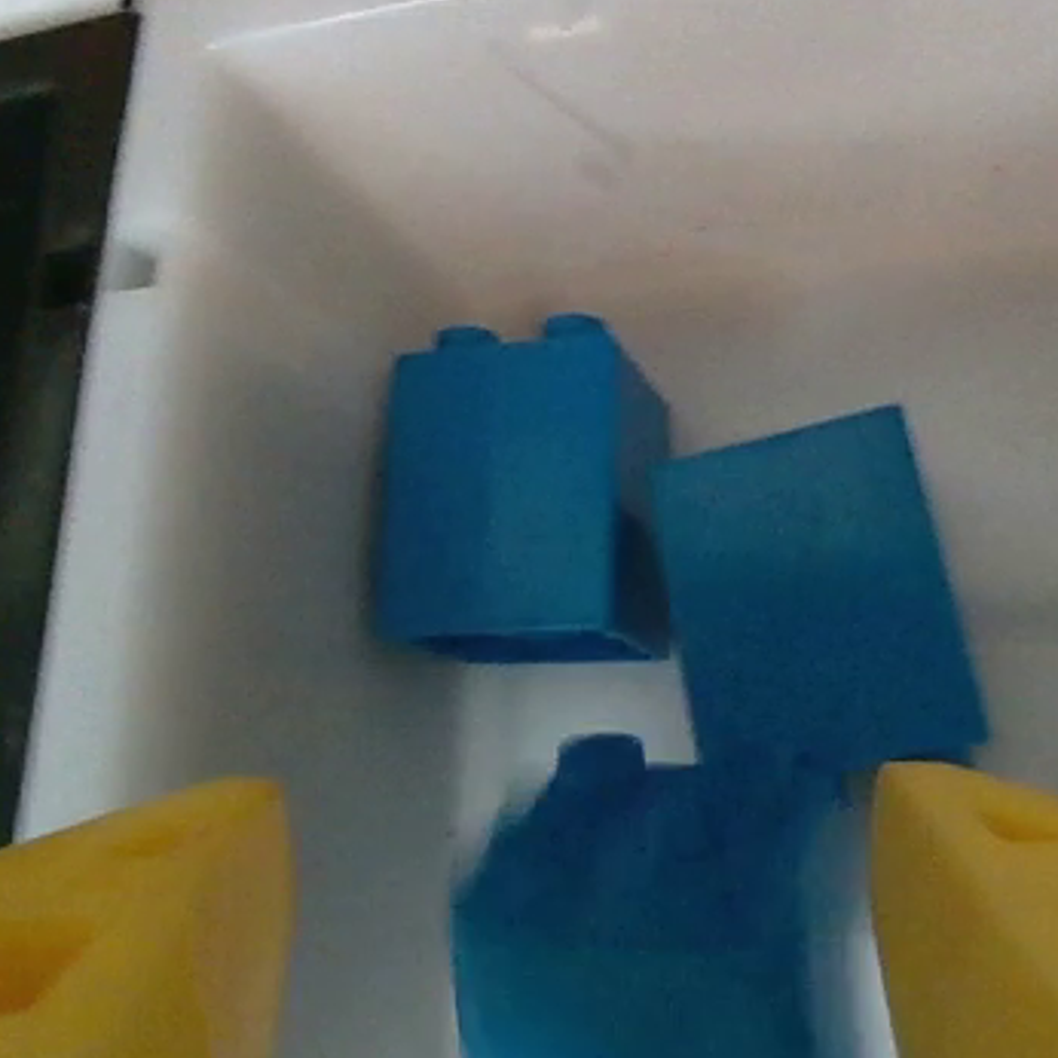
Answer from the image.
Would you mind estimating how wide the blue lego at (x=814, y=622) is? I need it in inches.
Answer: 1.2 in
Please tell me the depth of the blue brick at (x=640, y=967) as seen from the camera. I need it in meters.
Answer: It's roughly 0.118 m from the lens.
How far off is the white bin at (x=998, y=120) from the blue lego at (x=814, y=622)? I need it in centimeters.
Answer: It's about 5.8 cm.
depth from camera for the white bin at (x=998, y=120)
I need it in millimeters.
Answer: Depth: 129 mm.
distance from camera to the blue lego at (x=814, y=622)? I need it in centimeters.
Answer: 13.6 cm.
